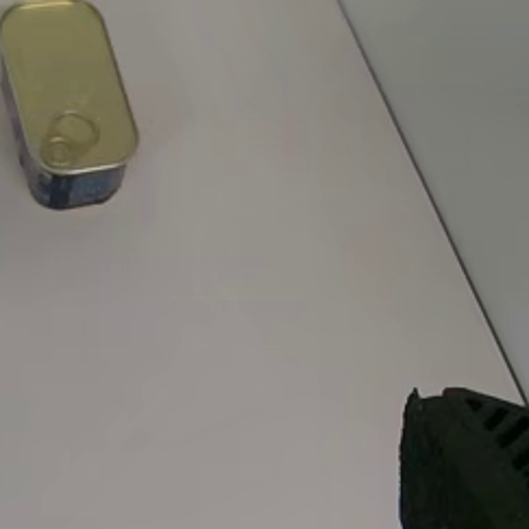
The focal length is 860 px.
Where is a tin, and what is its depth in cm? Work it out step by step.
Pixel: (66, 88)
Edge pixels: (8, 115), (123, 87)
Size in pixels = sqrt((123 - 8)^2 + (115 - 87)^2) = 118 px
Actual size: about 5.9 cm
Distance = focal length * actual size / size in pixels = 860 * 5.9 / 118 = 43.0 cm
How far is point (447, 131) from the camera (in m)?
0.491
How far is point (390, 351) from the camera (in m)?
0.477
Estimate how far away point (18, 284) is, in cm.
44.3
